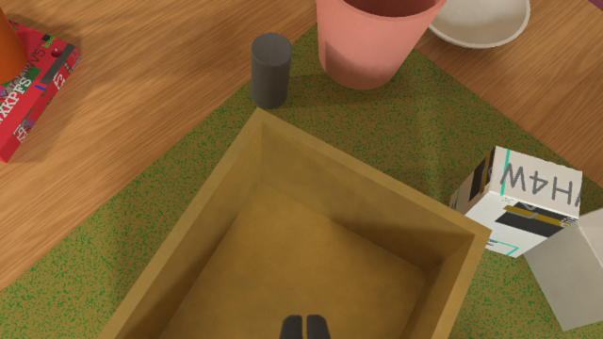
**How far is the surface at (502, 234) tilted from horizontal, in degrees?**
90

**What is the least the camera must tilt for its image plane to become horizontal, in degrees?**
25

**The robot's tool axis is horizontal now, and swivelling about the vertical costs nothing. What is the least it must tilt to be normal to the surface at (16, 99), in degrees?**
90

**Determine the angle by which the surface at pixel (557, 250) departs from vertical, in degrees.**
0

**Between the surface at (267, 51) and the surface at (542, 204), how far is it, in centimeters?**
18.8

